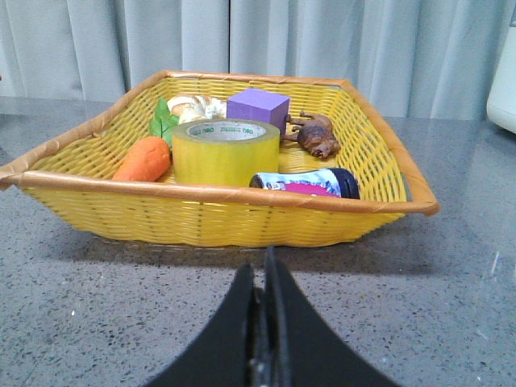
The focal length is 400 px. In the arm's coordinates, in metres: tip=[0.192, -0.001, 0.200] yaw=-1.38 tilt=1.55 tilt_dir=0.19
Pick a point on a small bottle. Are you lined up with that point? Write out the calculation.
Small bottle: pixel (306, 183)
Going straight down, the gripper lands: below the image
Offset right in the image ≈ 0.034 m
Offset up in the image ≈ 0.182 m
Image right, in the arm's axes = (cos(yaw), sin(yaw)) = (cos(-1.38), sin(-1.38)) = (0.190, -0.982)
Image up, in the arm's axes = (-sin(yaw), cos(yaw)) = (0.982, 0.190)
Move = offset right × image right + offset up × image up = 0.034 × (0.190, -0.982) + 0.182 × (0.982, 0.190) = (0.185, 0.001) m
New position = tip + move = (0.192, -0.001) + (0.185, 0.001) = (0.377, 0.000) m
Distance to move = √(0.185² + 0.001²) = 0.185 m
Lined up (within 0.02 m)? 0.185 ≥ 0.02, so no
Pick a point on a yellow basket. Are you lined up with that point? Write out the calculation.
Yellow basket: pixel (218, 218)
Going straight down, the gripper lands: below the image
Offset right in the image ≈ -0.029 m
Offset up in the image ≈ 0.142 m
Image right, in the arm's axes = (cos(yaw), sin(yaw)) = (cos(-1.38), sin(-1.38)) = (0.190, -0.982)
Image up, in the arm's axes = (-sin(yaw), cos(yaw)) = (0.982, 0.190)
Move = offset right × image right + offset up × image up = -0.029 × (0.190, -0.982) + 0.142 × (0.982, 0.190) = (0.134, 0.055) m
New position = tip + move = (0.192, -0.001) + (0.134, 0.055) = (0.326, 0.054) m
Distance to move = √(0.134² + 0.055²) = 0.145 m
Lined up (within 0.02 m)? 0.145 ≥ 0.02, so no
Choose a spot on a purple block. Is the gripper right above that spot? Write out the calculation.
Purple block: pixel (257, 108)
Going straight down, the gripper lands: below the image
Offset right in the image ≈ -0.003 m
Offset up in the image ≈ 0.367 m
Image right, in the arm's axes = (cos(yaw), sin(yaw)) = (cos(-1.38), sin(-1.38)) = (0.190, -0.982)
Image up, in the arm's axes = (-sin(yaw), cos(yaw)) = (0.982, 0.190)
Move = offset right × image right + offset up × image up = -0.003 × (0.190, -0.982) + 0.367 × (0.982, 0.190) = (0.360, 0.073) m
New position = tip + move = (0.192, -0.001) + (0.360, 0.073) = (0.552, 0.072) m
Distance to move = √(0.360² + 0.073²) = 0.367 m
Lined up (within 0.02 m)? 0.367 ≥ 0.02, so no
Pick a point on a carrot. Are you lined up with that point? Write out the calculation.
Carrot: pixel (143, 160)
Going straight down, the gripper lands: below the image
Offset right in the image ≈ -0.111 m
Offset up in the image ≈ 0.261 m
Image right, in the arm's axes = (cos(yaw), sin(yaw)) = (cos(-1.38), sin(-1.38)) = (0.190, -0.982)
Image up, in the arm's axes = (-sin(yaw), cos(yaw)) = (0.982, 0.190)
Move = offset right × image right + offset up × image up = -0.111 × (0.190, -0.982) + 0.261 × (0.982, 0.190) = (0.235, 0.159) m
New position = tip + move = (0.192, -0.001) + (0.235, 0.159) = (0.427, 0.158) m
Distance to move = √(0.235² + 0.159²) = 0.284 m
Lined up (within 0.02 m)? 0.284 ≥ 0.02, so no
